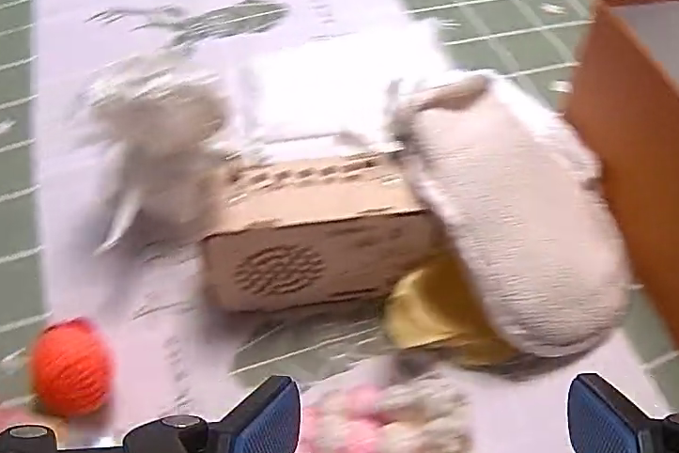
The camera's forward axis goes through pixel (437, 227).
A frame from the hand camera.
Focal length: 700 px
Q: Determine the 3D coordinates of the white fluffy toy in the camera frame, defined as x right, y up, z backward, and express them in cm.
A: [-13.4, 4.3, -31.9]
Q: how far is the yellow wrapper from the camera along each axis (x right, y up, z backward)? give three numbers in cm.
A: [-0.1, -4.7, -33.6]
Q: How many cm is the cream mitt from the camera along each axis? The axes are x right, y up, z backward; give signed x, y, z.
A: [3.9, -0.2, -33.2]
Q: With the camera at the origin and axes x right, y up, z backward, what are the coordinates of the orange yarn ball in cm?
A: [-15.9, -6.4, -27.6]
